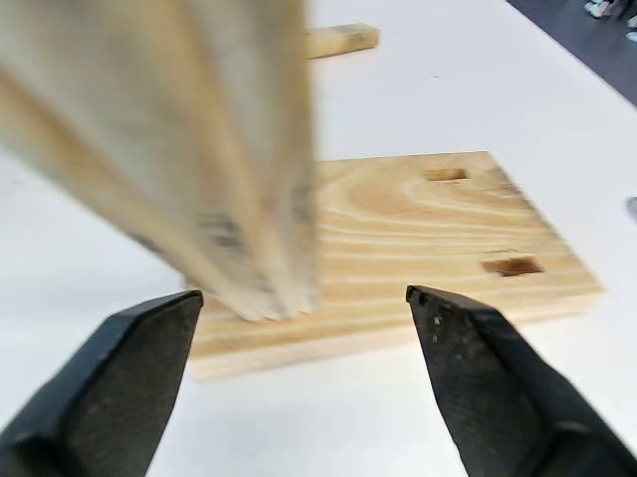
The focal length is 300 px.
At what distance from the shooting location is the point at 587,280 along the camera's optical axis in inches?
6.96

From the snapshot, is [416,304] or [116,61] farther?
[416,304]

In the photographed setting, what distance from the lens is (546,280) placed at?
17.5 centimetres

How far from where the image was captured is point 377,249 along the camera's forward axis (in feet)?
0.582

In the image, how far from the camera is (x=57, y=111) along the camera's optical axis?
0.174ft

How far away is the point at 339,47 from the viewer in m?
0.365

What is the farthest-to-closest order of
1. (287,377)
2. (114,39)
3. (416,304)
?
(287,377), (416,304), (114,39)

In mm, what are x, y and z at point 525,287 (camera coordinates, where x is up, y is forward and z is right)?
(-12, 171, 120)

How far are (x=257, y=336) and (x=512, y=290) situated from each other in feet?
0.466

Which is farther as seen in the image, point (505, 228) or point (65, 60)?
point (505, 228)

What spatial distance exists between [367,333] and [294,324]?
0.123 ft

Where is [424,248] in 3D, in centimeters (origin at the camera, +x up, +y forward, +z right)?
(1.0, 18.0, 6.7)

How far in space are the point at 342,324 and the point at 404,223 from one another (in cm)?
8.1

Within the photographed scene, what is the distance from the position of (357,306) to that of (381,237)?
1.97 inches

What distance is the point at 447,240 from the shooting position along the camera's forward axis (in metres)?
0.185

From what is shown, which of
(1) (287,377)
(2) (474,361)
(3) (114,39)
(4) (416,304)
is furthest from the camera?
(1) (287,377)

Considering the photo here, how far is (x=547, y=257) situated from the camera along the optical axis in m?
0.183

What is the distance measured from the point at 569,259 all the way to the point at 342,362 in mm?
152

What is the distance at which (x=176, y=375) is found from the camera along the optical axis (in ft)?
0.273

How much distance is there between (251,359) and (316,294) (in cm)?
4.6

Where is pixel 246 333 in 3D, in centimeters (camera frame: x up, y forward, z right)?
(-3.3, 14.8, -3.2)

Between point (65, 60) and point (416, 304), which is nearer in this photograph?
point (65, 60)

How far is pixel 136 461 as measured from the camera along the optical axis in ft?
0.212
